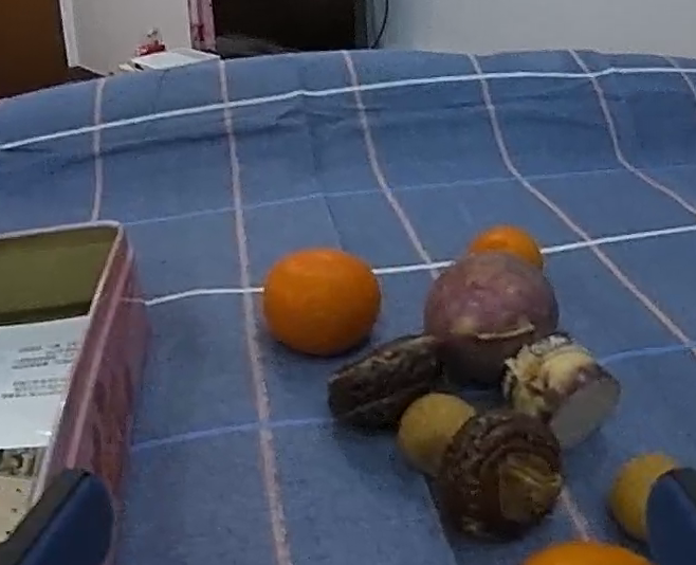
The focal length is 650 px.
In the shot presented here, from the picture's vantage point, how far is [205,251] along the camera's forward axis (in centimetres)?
32.9

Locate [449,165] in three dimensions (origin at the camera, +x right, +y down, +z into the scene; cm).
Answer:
(6.5, -7.6, 41.0)

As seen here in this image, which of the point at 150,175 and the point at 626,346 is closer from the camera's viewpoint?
the point at 626,346

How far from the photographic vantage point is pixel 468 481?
0.16m

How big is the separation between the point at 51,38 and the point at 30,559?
14.935 feet

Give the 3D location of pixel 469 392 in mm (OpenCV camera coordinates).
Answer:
(44, 40, 230)

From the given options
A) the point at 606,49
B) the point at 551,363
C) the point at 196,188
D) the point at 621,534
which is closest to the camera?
the point at 621,534

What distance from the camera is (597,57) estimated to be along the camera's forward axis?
17.92 inches

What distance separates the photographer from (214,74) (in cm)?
42.7

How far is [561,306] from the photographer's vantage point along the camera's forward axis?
275mm

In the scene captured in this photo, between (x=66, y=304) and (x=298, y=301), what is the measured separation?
114mm

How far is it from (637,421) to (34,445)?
8.54 inches

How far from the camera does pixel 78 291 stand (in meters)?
0.27

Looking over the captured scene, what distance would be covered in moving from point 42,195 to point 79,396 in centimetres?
25.9

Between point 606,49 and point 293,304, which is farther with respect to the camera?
point 606,49

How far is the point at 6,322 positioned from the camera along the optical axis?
0.27 metres

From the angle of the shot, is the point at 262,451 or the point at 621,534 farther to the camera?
the point at 262,451

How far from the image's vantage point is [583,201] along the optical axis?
0.37m

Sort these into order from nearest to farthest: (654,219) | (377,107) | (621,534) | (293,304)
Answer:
1. (621,534)
2. (293,304)
3. (654,219)
4. (377,107)

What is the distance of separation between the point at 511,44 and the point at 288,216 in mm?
1232

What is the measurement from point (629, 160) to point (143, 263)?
13.03 inches

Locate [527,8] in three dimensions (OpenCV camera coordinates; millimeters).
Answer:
(397, -615, 1321)

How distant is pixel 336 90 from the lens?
0.42 metres
